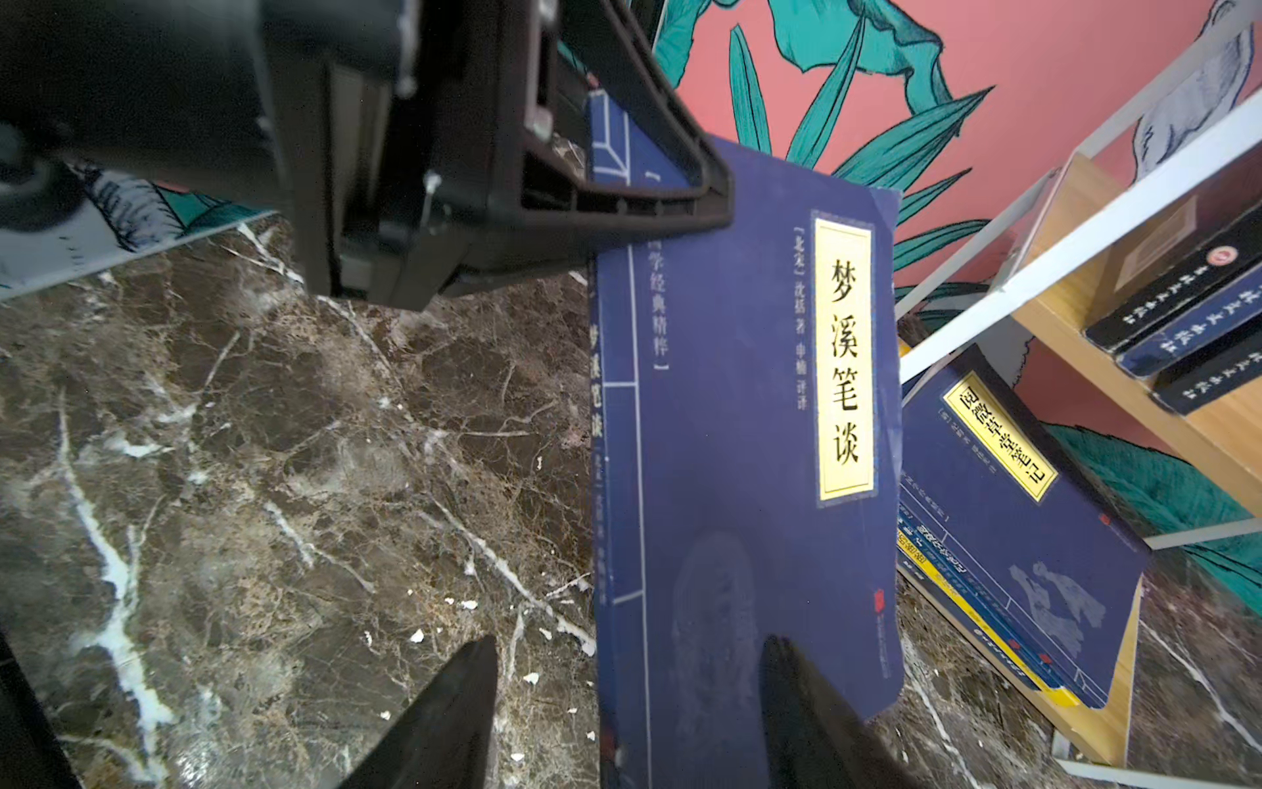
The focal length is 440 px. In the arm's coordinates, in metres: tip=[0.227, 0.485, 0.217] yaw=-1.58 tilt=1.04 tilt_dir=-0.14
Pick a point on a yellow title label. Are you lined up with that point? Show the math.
Yellow title label: pixel (843, 361)
Where the gripper would land if lowered straight down: (605, 667)
Offset right in the picture: about 0.086 m
Offset up in the picture: about 0.094 m
Picture right, in the arm's axes = (cos(yaw), sin(yaw)) = (cos(-1.58), sin(-1.58)) = (-0.009, -1.000)
Picture up, in the arm's axes = (-sin(yaw), cos(yaw)) = (1.000, -0.009)
Move = offset right * picture right + offset up * picture up = 0.086 * (-0.009, -1.000) + 0.094 * (1.000, -0.009) = (0.093, -0.087) m
New position = tip + move = (0.227, 0.485) + (0.093, -0.087) = (0.320, 0.398) m
Length of the move = sqrt(0.093^2 + (-0.087)^2) = 0.127 m
Lined up (within 0.02 m)? 0.127 >= 0.02, so no
